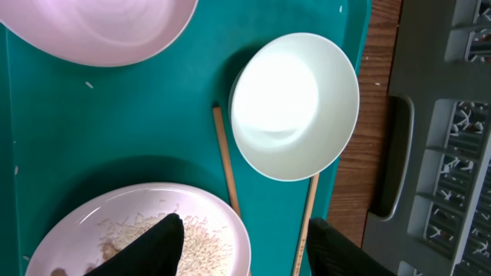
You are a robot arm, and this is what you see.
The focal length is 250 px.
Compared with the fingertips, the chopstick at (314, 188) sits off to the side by 3.1 inches right.
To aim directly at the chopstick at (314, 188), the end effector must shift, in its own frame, down.
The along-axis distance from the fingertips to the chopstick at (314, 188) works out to 6.2 inches.
